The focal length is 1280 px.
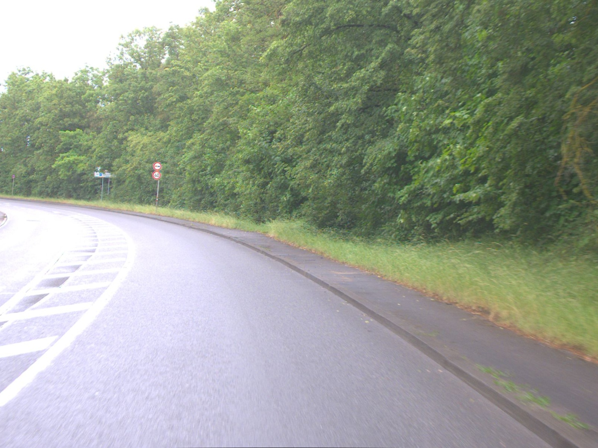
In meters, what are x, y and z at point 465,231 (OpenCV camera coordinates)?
(4.31, 0.18, 33.23)

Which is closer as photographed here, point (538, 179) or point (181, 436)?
point (181, 436)

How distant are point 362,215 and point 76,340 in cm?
3049

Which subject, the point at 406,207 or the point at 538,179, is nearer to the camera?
the point at 538,179

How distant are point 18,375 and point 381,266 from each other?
15411 mm

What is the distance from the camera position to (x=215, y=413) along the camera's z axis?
9.19 m

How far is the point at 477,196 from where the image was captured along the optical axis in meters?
28.2

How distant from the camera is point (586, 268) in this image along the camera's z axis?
22891 mm

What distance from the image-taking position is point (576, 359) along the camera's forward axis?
39.6ft

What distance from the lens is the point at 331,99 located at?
39.9m

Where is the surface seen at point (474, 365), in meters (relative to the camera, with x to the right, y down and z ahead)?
(1.55, 1.25, 11.38)

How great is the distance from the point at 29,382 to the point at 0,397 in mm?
849

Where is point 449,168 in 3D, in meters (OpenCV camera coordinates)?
(3.68, -1.34, 31.28)

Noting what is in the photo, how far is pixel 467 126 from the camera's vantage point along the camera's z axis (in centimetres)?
3195

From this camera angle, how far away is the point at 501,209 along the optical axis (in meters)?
28.8

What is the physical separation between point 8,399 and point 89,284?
12317 millimetres

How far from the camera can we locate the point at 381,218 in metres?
41.5

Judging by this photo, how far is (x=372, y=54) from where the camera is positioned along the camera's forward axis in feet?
122

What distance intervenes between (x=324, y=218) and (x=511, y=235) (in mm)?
14768

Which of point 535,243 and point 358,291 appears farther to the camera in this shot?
point 535,243

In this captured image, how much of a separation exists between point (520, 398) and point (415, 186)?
2603cm

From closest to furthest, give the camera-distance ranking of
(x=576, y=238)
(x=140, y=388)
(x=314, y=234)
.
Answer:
(x=140, y=388) < (x=576, y=238) < (x=314, y=234)

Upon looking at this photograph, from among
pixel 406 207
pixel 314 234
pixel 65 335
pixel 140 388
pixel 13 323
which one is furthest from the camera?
pixel 314 234
